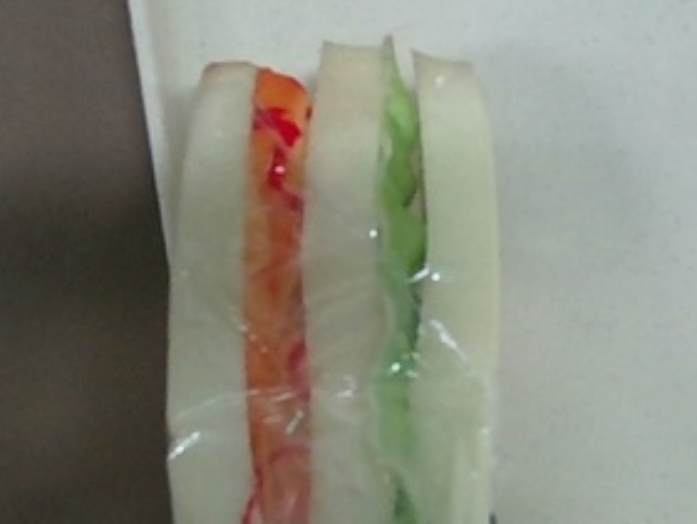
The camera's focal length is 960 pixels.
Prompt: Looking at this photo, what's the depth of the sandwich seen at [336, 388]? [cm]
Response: Around 12.8 cm.

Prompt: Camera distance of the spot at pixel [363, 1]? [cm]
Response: 20.2 cm, roughly.

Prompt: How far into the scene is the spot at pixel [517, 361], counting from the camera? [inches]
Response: The depth is 8.4 in.

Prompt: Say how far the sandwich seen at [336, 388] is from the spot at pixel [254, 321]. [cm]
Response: Somewhere around 1.5 cm.

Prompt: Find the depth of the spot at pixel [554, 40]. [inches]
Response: Roughly 7.9 in.

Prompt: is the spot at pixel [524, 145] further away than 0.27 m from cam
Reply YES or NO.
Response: NO

